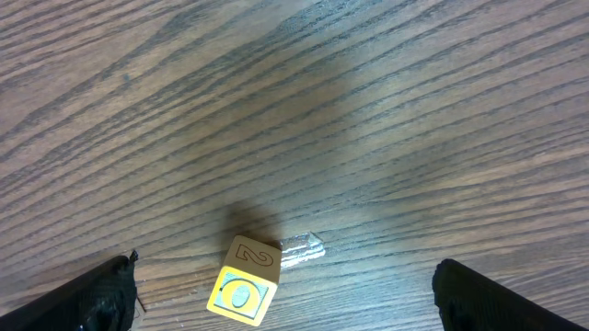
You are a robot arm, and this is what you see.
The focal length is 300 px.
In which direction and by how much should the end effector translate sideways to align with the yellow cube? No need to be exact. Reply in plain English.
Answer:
To line the gripper up with the yellow cube, it needs to move 2 cm left.
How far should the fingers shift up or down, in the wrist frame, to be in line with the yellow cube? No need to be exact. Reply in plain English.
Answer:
The up/down move of the end effector in its own frame that lines it up with the yellow cube is 5 cm down.
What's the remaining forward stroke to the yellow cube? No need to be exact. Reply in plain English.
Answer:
The remaining forward travel before the fingers are even with the yellow cube is 4 cm.
